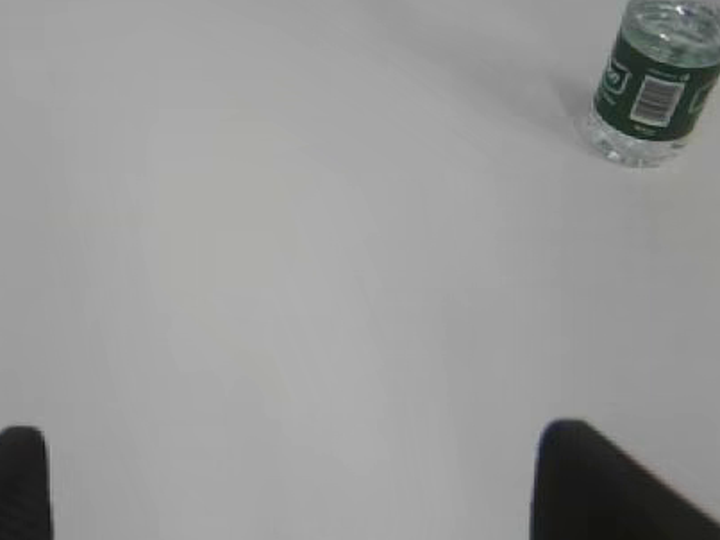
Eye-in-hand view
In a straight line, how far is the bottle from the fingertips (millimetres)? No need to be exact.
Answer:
428
